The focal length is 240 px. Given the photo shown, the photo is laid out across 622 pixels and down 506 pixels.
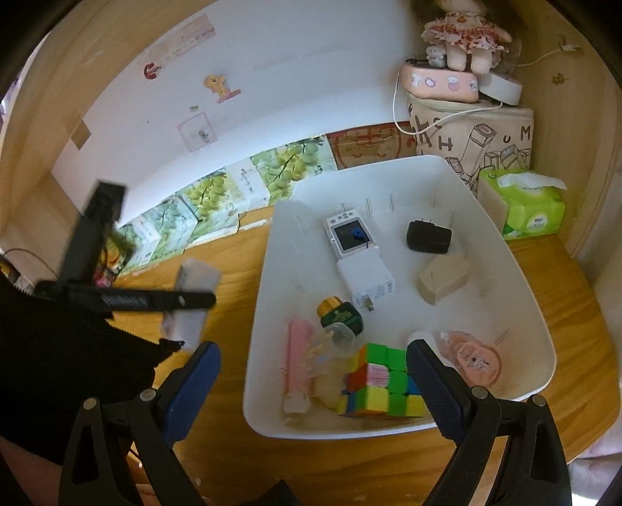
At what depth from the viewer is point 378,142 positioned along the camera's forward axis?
391 mm

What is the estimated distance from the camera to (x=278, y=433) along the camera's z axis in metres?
0.14

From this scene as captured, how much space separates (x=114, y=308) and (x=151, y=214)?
544 millimetres

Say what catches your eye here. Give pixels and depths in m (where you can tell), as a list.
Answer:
- white adapter [365, 280]: 0.260 m
- doll [464, 30]
- colour cube [379, 387]: 0.153 m
- black sleeve [58, 357]
- printed bag [472, 143]: 0.242 m
- white bin [517, 280]: 0.151 m

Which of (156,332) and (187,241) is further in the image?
(187,241)

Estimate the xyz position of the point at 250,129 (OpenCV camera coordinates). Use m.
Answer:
(-0.117, -0.269, 0.374)

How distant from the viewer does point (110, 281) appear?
0.55m

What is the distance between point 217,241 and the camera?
45.8cm

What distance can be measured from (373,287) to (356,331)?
0.05 m

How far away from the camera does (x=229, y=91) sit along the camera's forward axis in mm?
310

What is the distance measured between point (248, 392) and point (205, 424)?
153 millimetres

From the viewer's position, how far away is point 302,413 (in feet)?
0.64

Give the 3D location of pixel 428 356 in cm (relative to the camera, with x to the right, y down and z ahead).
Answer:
(4.8, 3.4, 8.8)

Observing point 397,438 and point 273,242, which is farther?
point 273,242

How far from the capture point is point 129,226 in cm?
54.7

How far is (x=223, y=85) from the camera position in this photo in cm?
30.0

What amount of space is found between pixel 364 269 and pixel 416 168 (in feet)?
0.56

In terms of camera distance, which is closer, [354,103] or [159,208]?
[354,103]
